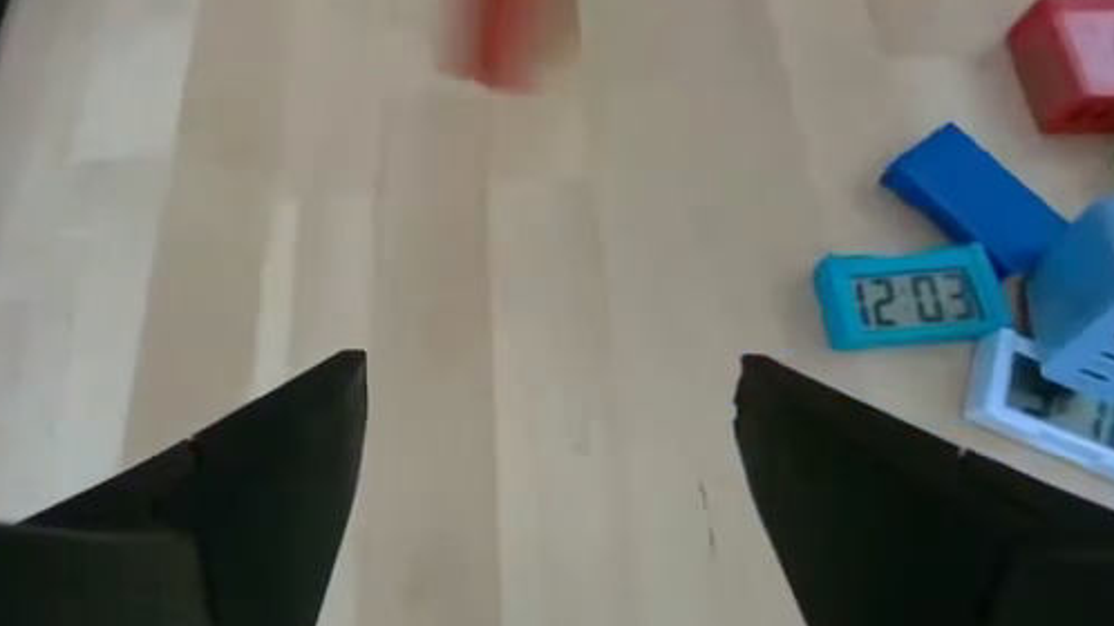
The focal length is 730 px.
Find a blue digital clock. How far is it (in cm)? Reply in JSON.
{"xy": [913, 298], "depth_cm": 27.4}
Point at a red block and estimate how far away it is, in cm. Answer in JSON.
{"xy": [1097, 70], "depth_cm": 29.7}
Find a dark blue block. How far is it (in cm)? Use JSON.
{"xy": [945, 175], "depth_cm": 29.2}
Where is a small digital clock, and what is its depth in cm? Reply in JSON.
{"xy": [1112, 437], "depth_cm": 24.9}
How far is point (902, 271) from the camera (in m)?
0.28
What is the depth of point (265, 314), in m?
0.29
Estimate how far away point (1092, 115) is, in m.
0.30
